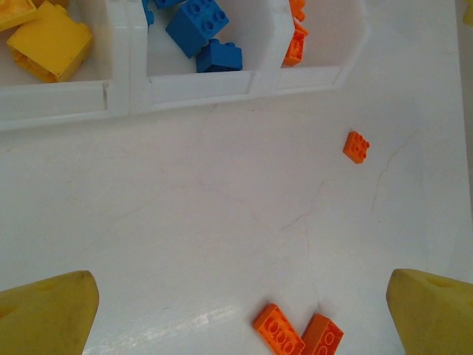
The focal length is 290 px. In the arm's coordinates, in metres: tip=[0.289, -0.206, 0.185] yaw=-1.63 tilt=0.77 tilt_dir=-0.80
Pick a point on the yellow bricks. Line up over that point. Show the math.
Yellow bricks: pixel (47, 37)
Going straight down, the gripper lands at: (128, 237)
Error right in the picture ≈ -0.061 m
Error up in the picture ≈ 0.133 m
Picture right, in the arm's axes = (cos(yaw), sin(yaw)) = (cos(-1.63), sin(-1.63)) = (-0.059, -0.998)
Picture up, in the arm's axes = (-sin(yaw), cos(yaw)) = (0.998, -0.059)
Move = error right × picture right + error up × picture up = -0.061 × (-0.059, -0.998) + 0.133 × (0.998, -0.059) = (0.136, 0.053) m
New position = tip + move = (0.289, -0.206) + (0.136, 0.053) = (0.425, -0.153) m
Distance to move = √(0.136² + 0.053²) = 0.146 m
Lined up already (within 0.02 m)? 0.146 ≥ 0.02, so no
